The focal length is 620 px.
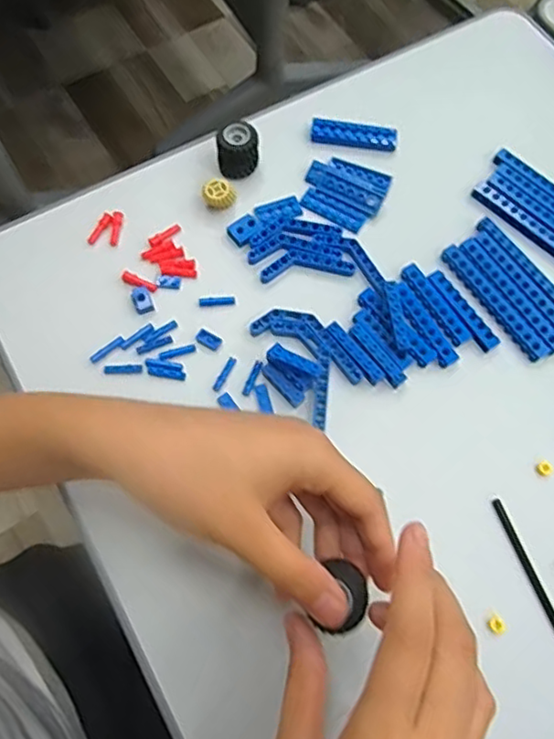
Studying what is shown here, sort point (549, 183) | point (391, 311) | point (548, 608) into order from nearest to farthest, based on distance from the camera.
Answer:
point (548, 608), point (391, 311), point (549, 183)

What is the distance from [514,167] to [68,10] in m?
1.123

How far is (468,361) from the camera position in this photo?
15.62 inches

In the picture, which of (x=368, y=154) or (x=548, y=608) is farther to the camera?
(x=368, y=154)

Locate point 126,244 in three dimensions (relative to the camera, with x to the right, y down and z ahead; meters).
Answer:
(-0.103, -0.086, 0.418)

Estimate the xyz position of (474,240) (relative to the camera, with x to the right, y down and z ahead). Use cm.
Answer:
(13.6, -8.9, 42.1)

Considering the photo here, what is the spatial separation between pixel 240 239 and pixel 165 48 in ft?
3.621

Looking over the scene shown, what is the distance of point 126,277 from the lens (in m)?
0.407

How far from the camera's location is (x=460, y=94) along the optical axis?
0.462 m

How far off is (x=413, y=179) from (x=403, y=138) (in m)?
0.036

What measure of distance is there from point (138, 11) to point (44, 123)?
1.036 ft

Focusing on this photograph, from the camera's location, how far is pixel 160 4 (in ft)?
4.106

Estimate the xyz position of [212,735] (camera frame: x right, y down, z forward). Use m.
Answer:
(-0.032, 0.182, 0.319)

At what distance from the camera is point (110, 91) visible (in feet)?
4.383

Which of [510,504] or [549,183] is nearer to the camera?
[510,504]

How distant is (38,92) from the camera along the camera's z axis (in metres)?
1.293

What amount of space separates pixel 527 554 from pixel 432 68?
360 mm

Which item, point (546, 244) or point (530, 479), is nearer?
point (530, 479)

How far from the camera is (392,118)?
45.8 centimetres

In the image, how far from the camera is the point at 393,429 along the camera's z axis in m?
0.380

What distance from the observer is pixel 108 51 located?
128.4cm

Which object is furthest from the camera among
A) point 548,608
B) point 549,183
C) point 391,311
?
point 549,183
